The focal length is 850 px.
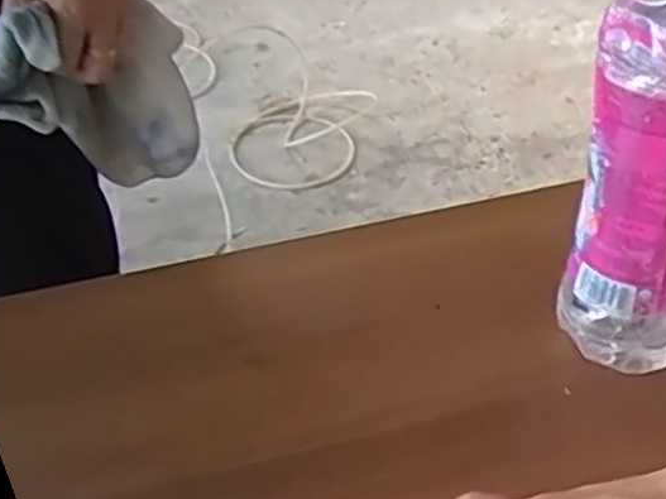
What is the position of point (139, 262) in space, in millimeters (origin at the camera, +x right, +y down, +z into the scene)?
(-331, 22, 1476)

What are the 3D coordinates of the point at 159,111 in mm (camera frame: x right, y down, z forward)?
(-129, -103, 642)

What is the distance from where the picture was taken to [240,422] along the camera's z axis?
39.9 centimetres

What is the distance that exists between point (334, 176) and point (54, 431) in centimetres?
124.1

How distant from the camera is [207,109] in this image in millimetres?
1778

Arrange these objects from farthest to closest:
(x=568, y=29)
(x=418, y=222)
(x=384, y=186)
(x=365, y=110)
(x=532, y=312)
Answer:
1. (x=568, y=29)
2. (x=365, y=110)
3. (x=384, y=186)
4. (x=418, y=222)
5. (x=532, y=312)

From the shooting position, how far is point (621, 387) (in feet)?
1.311

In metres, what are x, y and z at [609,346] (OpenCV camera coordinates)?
(0.130, 0.046, 0.397)

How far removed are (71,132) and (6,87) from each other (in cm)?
6.6

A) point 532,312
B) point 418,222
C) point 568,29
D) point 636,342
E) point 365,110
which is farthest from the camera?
point 568,29

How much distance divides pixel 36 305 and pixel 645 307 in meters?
0.310

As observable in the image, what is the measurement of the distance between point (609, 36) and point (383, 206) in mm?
1213

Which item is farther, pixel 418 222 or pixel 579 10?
pixel 579 10

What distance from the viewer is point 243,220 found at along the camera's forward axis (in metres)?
1.458

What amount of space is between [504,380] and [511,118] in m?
1.405

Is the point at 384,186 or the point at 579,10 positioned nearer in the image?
the point at 384,186

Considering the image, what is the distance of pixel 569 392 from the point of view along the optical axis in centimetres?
40.0

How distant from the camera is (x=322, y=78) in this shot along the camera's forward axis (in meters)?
1.822

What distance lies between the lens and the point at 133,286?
47.5 centimetres

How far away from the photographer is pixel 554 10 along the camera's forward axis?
6.780ft

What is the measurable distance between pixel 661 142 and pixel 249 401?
218 mm

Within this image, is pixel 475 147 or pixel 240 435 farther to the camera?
pixel 475 147

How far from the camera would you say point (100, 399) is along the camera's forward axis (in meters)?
0.416
